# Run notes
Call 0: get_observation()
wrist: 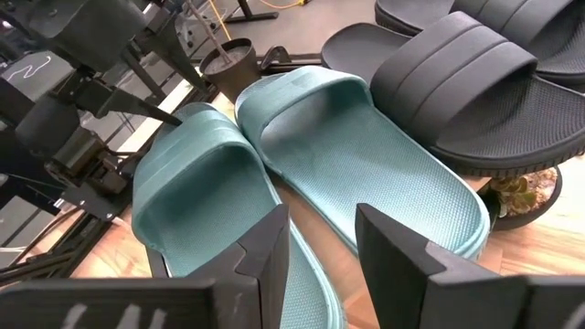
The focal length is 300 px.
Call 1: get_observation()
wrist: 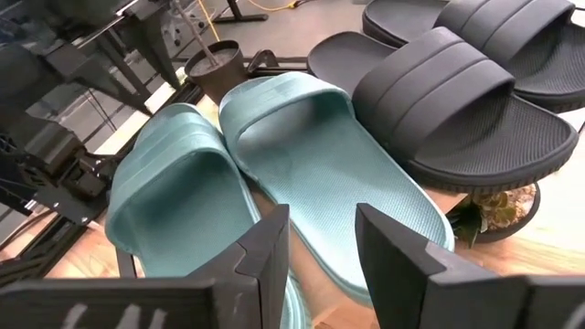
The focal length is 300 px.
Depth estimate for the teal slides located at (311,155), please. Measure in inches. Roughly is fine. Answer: 9
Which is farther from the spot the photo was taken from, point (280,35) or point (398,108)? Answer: point (280,35)
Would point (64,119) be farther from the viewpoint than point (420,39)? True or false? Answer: True
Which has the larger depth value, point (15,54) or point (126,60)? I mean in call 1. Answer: point (126,60)
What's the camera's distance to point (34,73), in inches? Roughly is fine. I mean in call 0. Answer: 36
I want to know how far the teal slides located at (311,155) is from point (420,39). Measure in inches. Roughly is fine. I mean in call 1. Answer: 5
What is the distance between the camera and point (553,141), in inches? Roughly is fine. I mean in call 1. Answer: 7
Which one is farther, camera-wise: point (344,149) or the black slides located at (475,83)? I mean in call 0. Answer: point (344,149)
